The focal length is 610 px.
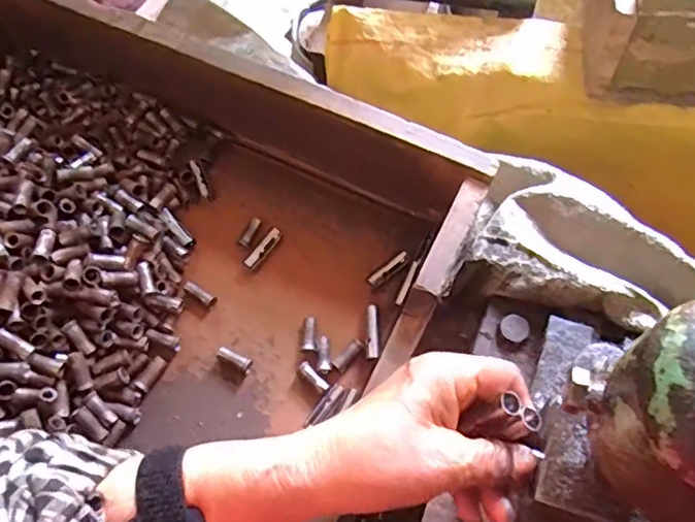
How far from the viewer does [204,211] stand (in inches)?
19.10

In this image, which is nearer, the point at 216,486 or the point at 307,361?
the point at 216,486

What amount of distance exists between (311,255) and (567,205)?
0.631 feet

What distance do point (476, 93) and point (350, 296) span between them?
10.21 inches

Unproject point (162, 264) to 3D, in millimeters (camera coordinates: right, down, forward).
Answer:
(-135, 3, 444)

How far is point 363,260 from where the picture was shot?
0.470 m

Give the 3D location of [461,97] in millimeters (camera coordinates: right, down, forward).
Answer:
(111, -159, 590)

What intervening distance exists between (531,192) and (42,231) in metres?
0.337

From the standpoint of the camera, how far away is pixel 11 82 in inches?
19.77

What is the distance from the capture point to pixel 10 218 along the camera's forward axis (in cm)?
41.1

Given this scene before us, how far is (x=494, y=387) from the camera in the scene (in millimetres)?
302

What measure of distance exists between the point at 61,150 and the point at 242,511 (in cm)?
32.6

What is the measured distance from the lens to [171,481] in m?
0.280

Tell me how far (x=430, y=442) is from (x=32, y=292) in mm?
270

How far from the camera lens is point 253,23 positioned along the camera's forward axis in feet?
3.698

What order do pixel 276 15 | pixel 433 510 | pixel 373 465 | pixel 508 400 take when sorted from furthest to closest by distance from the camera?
1. pixel 276 15
2. pixel 433 510
3. pixel 508 400
4. pixel 373 465

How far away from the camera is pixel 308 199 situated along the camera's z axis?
1.665 ft

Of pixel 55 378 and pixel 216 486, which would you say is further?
pixel 55 378

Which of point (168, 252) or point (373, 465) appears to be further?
point (168, 252)

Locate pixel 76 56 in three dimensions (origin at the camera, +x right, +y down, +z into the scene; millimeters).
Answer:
(-250, -189, 562)

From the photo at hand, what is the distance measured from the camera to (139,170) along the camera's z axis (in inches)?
18.73

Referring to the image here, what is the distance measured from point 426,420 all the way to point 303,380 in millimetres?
155

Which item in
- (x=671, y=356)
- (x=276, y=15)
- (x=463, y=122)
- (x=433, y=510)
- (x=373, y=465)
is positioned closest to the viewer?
(x=671, y=356)
